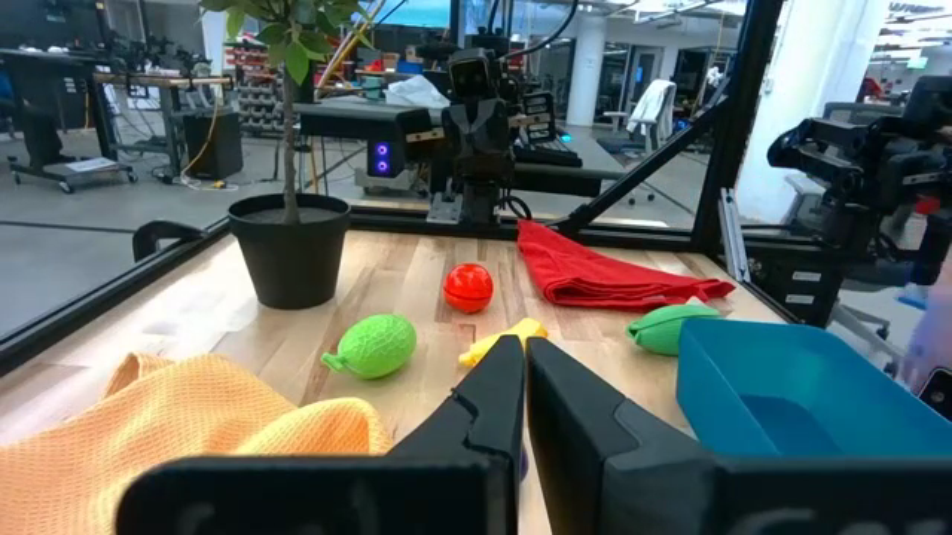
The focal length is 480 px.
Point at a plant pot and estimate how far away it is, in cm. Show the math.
Position in the image: (292, 251)
Endpoints: (241, 251), (341, 251)
Span in pixels = 341 - 241 = 100 px
Real span ≈ 9.7 cm
Distance from the camera = focal length * real span / span in pixels = 480 * 9.7 / 100 = 46.6 cm
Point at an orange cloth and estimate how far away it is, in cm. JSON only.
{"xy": [189, 407], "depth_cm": 31.1}
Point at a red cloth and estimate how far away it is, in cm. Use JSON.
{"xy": [583, 280], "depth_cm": 57.3}
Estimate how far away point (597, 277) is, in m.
0.61
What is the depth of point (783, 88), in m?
3.39
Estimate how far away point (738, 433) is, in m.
0.31
